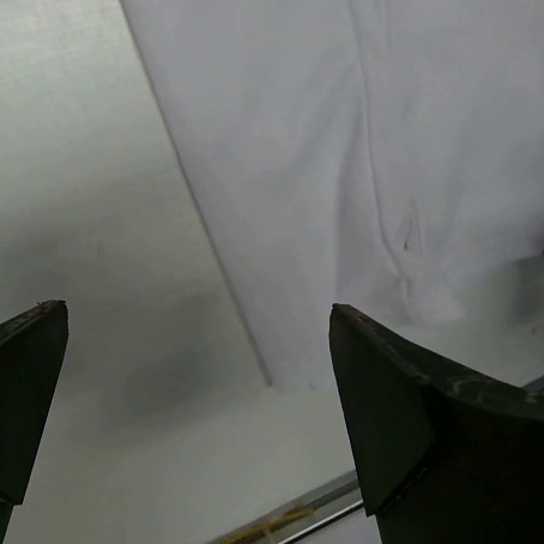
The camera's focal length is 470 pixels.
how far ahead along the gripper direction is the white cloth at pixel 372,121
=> 5.2 inches.
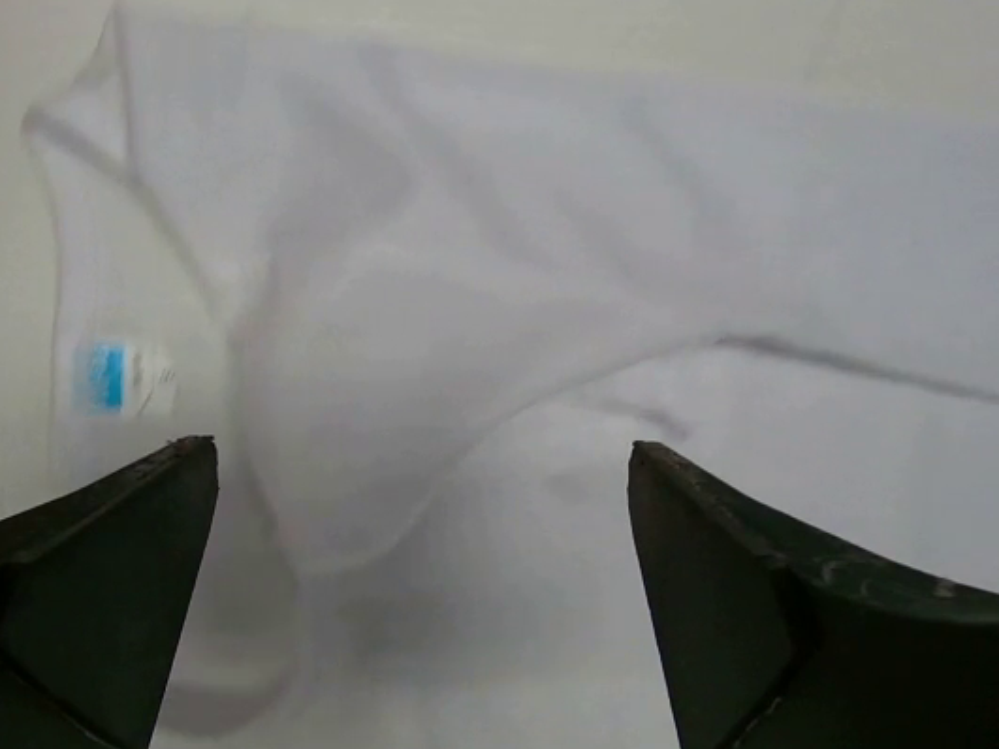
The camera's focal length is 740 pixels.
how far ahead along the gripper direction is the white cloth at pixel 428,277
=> 4.1 inches.
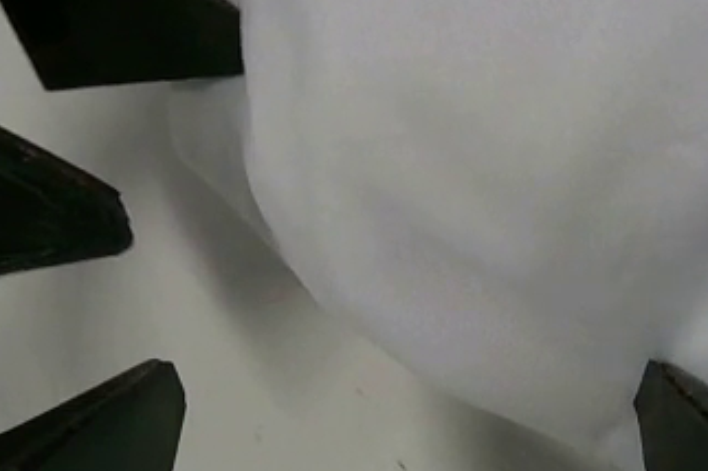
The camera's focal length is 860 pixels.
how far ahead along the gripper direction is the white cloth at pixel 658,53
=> 0.9 inches.
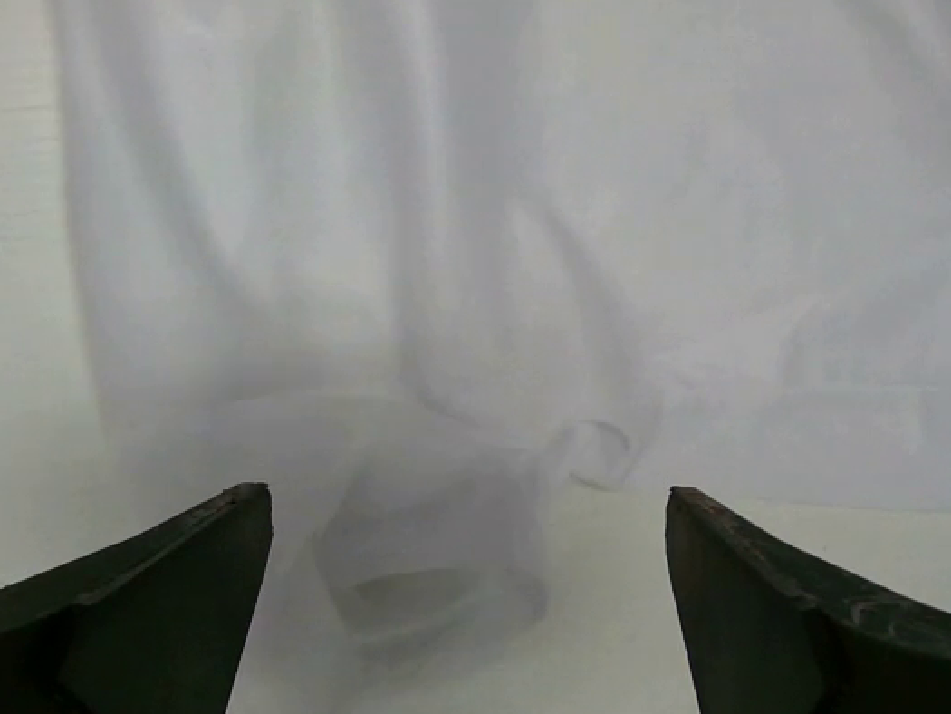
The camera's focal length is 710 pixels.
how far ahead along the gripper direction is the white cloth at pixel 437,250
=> 4.4 inches.
